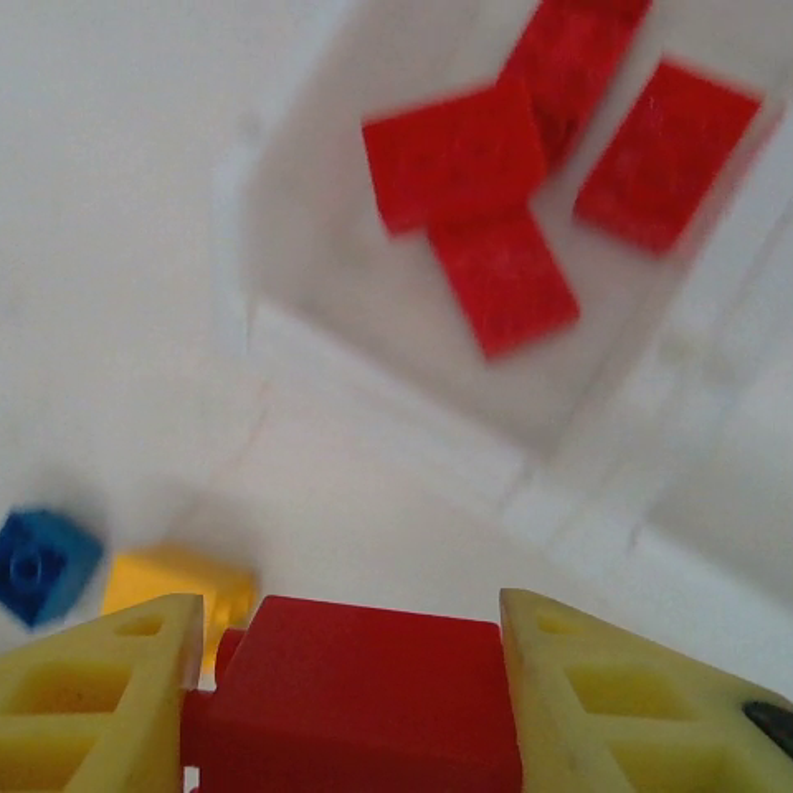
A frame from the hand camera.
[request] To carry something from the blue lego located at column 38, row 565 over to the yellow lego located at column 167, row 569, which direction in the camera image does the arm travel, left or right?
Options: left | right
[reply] right
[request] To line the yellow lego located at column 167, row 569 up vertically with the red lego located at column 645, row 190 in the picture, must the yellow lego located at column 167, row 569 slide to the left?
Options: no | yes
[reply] no
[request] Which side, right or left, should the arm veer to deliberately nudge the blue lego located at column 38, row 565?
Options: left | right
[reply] left
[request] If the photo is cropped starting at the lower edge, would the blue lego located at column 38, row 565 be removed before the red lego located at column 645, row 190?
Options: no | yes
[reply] yes
